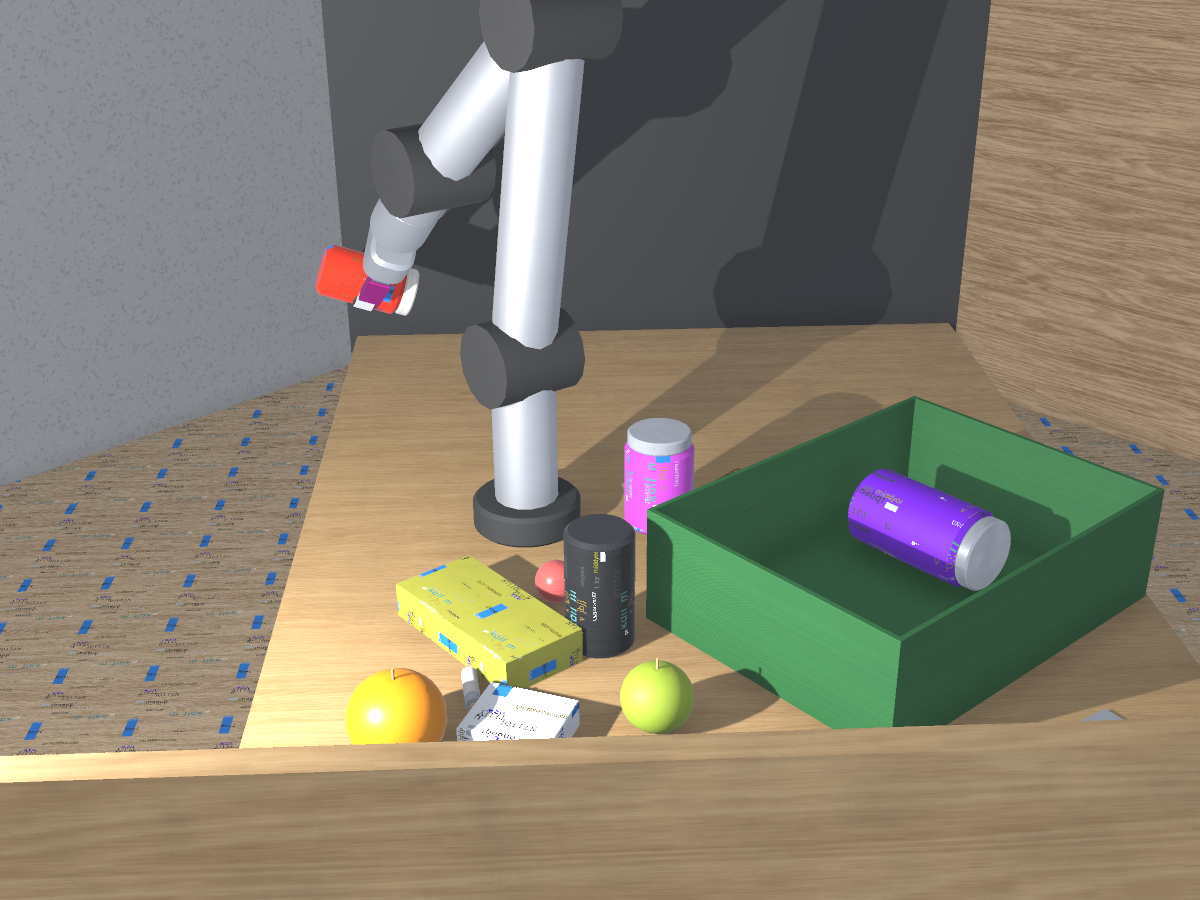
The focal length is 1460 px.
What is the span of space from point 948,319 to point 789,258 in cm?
25.9

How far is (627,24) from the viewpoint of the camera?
1937 millimetres

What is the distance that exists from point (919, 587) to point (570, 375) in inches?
16.31

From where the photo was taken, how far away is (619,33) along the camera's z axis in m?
1.31

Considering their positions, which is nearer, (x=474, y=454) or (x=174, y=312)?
(x=474, y=454)

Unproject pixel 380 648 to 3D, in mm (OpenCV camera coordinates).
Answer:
(-207, 188, 1379)

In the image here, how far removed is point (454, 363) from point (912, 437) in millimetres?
683

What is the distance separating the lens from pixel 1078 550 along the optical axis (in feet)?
4.34

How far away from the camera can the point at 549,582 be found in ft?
4.68

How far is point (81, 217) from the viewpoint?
366.1cm

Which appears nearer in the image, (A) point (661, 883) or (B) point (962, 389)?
(A) point (661, 883)

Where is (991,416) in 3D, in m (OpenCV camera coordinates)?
(0.495, -0.042, 1.845)

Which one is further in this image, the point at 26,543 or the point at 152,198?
the point at 152,198

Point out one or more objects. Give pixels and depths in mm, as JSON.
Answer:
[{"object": "box", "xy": [518, 715], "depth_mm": 1237}]

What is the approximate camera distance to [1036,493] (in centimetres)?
151.4

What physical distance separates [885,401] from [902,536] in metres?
0.45

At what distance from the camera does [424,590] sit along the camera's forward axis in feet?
4.60

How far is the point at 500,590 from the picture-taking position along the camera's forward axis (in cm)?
140.1
